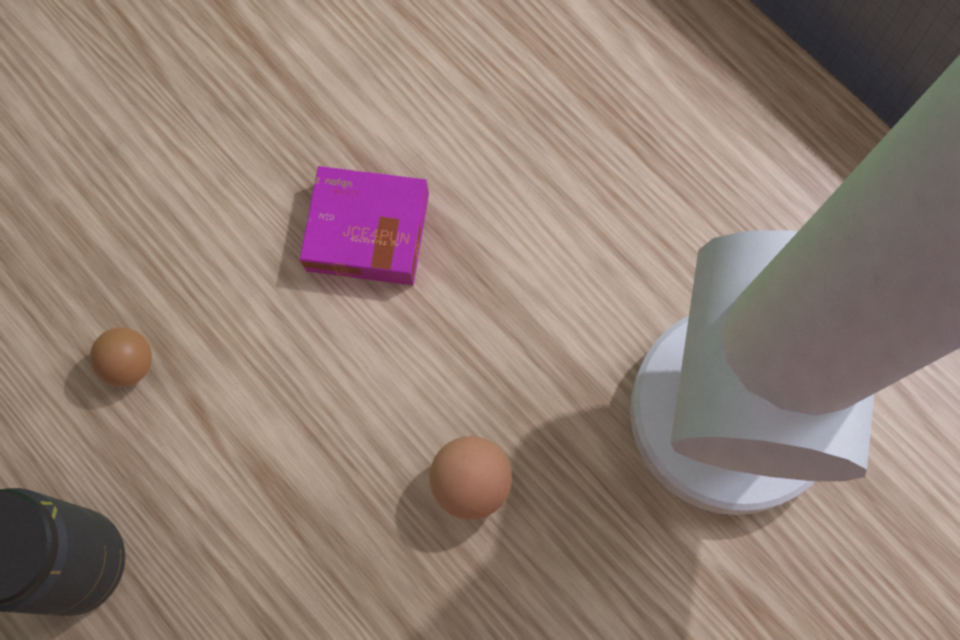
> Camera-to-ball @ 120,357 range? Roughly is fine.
It's roughly 824 millimeters from the lens.
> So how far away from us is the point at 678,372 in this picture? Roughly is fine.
About 814 millimeters from the camera.
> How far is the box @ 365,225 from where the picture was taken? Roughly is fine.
About 856 millimeters.
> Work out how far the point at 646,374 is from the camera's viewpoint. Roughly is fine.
Its depth is about 814 millimeters.
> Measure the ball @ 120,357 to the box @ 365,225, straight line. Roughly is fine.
Around 196 millimeters, point to point.
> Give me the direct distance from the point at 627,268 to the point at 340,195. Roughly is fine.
The distance is about 218 millimeters.
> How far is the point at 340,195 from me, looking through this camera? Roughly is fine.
I'd estimate 863 millimeters.
